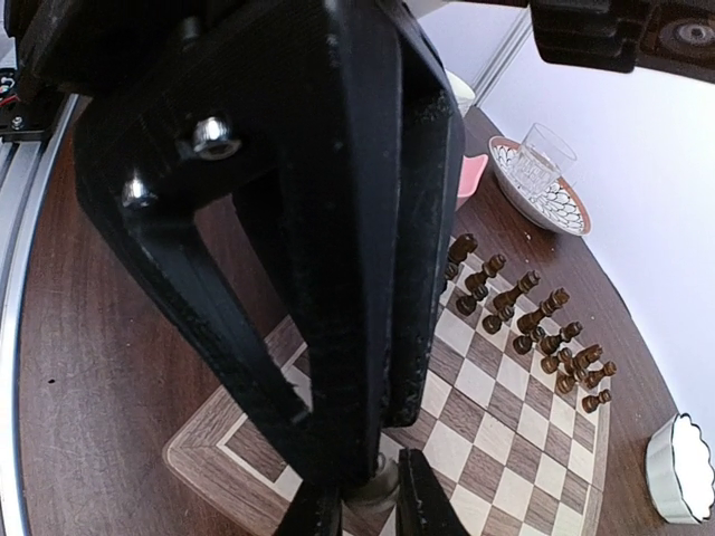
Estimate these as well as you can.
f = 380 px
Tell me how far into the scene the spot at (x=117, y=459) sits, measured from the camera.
Approximately 5.9 inches
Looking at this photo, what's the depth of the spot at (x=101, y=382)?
Approximately 6.7 inches
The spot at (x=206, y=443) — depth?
Approximately 6.2 inches
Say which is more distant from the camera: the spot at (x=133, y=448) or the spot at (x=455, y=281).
The spot at (x=455, y=281)
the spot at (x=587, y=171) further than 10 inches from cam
Yes
